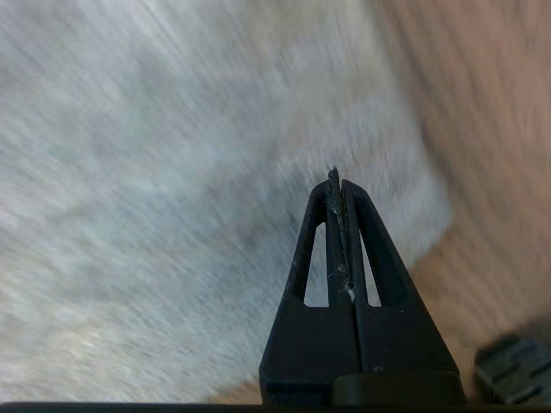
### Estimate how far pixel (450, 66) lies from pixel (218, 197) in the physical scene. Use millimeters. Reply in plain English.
Best guess: 131 millimetres.

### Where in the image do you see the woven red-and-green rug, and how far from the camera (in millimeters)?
I don't see the woven red-and-green rug anywhere in the frame.

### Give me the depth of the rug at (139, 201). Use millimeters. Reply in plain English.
171 millimetres from the camera.

